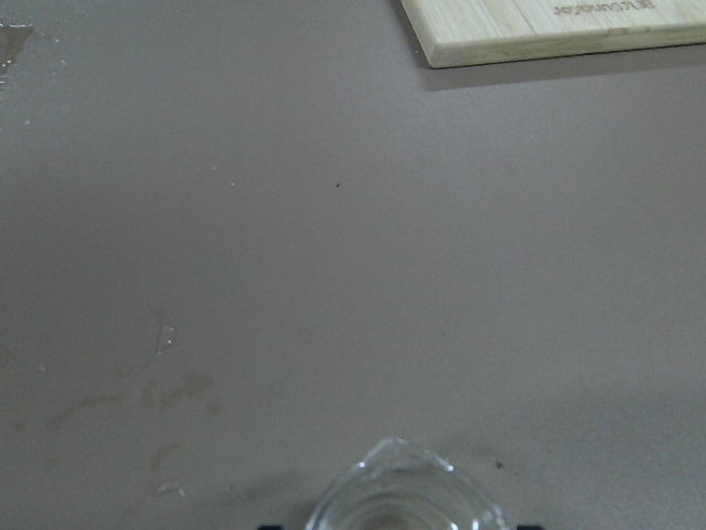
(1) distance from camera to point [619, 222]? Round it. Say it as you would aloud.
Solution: Twenty-five centimetres
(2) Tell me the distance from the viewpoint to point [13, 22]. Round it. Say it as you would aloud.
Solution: Thirty-three centimetres
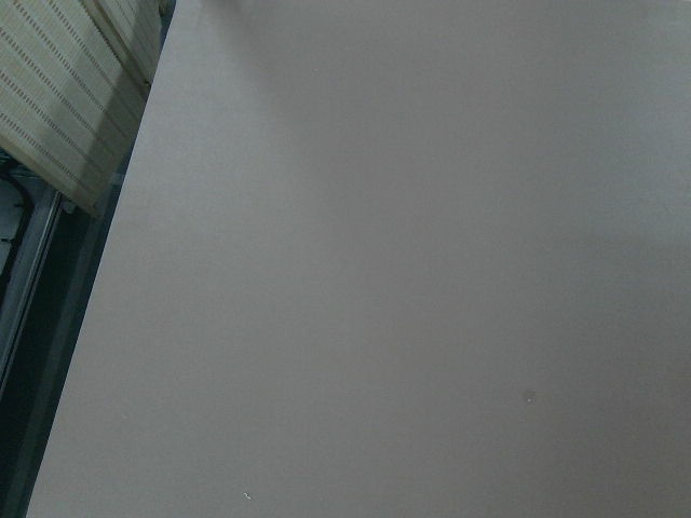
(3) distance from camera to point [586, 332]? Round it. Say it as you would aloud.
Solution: Forty-nine centimetres
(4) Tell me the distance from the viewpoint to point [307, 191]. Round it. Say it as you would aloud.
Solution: Fifty-four centimetres
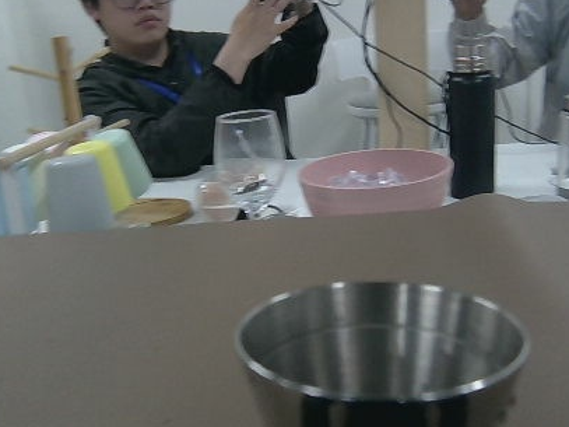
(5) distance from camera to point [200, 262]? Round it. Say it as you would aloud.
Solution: Fifty-six centimetres
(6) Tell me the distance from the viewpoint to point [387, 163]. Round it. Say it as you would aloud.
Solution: Ninety centimetres
